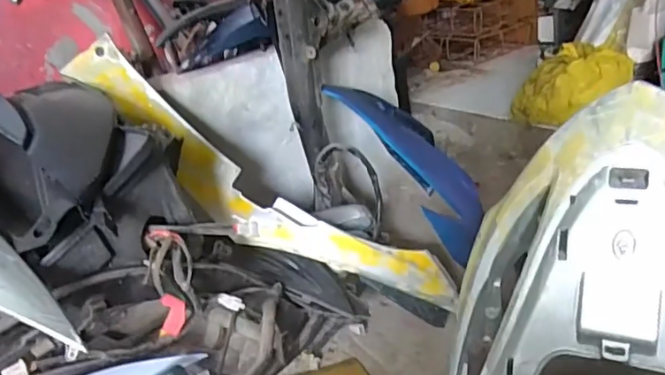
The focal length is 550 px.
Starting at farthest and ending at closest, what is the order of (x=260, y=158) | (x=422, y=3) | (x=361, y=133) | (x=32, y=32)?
(x=422, y=3), (x=32, y=32), (x=361, y=133), (x=260, y=158)

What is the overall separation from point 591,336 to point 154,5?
1298 mm

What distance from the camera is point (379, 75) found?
4.361 feet

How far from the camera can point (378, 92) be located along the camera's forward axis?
4.403 ft

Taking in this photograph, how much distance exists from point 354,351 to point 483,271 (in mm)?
395

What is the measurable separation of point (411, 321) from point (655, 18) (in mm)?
943

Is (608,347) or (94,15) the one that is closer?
(608,347)

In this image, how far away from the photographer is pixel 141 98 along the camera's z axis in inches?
37.29

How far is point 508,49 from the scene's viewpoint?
6.885 feet

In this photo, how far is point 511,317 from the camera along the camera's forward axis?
60.8 centimetres

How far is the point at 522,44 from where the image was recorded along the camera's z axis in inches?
83.20

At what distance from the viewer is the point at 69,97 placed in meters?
0.74

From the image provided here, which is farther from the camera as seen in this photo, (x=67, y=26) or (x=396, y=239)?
(x=67, y=26)

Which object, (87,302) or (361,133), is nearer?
(87,302)

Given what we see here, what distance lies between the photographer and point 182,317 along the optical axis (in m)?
0.67

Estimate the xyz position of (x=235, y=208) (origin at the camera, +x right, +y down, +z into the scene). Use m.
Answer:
(-0.165, 0.035, 0.934)

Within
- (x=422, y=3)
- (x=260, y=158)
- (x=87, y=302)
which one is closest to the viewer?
(x=87, y=302)

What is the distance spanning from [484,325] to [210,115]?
66.8cm

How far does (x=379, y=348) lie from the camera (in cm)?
98.2

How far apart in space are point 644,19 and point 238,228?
115.5 cm

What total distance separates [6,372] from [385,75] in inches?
40.40

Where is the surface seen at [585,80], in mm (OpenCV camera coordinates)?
(620, -263, 1341)

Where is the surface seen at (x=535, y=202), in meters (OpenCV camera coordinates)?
(0.230, 0.018, 0.620)
